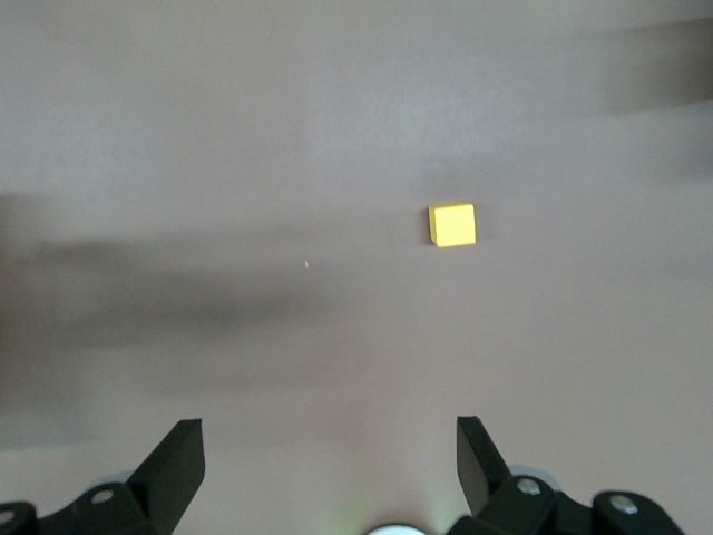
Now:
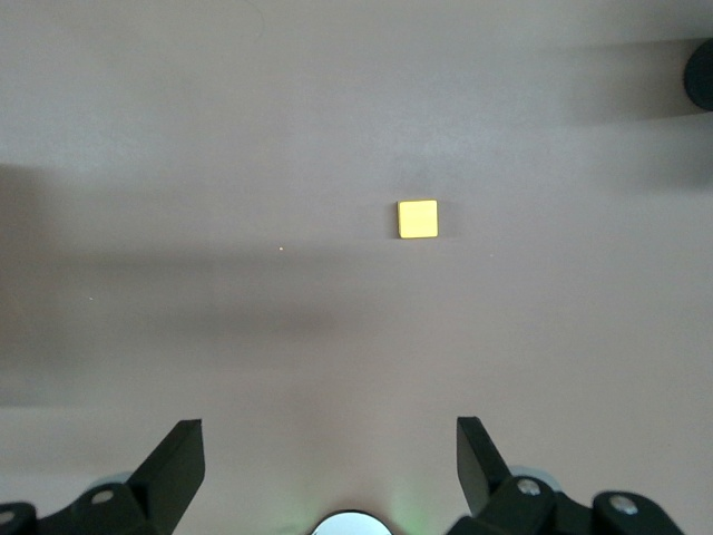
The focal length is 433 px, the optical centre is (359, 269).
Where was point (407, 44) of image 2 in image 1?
[431, 36]
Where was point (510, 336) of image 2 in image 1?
[550, 337]
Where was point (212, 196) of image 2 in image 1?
[229, 213]
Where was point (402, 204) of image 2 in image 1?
[437, 210]
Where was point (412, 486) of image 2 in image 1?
[455, 494]
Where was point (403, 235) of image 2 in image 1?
[440, 243]
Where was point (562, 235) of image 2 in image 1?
[600, 230]
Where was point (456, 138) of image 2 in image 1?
[487, 136]
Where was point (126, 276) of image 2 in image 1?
[141, 304]
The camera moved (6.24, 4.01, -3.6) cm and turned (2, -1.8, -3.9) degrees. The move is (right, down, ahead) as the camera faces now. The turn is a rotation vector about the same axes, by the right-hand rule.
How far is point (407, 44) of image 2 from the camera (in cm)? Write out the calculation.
In image 1: (431, 36)
Lens distortion: small
Without the rotation = (431, 36) rotated by (-2, 1.8, 3.9) degrees = (459, 60)
Parallax in x = 459 - 407 = 52 px
Pixels from centre = 459 - 359 = 100 px
Depth = (focal length * move right - pixels from centre * move ahead) / parallax = (433 * 6.24 - 100 * (-3.6)) / 52 = (2701.92 - (-360)) / 52 = 3061.92 / 52 = 58.9 cm
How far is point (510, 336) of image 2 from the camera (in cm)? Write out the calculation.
In image 1: (550, 337)
Lens distortion: small
Without the rotation = (550, 337) rotated by (-2, 1.8, 3.9) degrees = (562, 367)
Parallax in x = 562 - 510 = 52 px
Pixels from centre = 562 - 359 = 203 px
Depth = (focal length * move right - pixels from centre * move ahead) / parallax = (433 * 6.24 - 203 * (-3.6)) / 52 = (2701.92 - (-730.8)) / 52 = 3432.72 / 52 = 66.0 cm
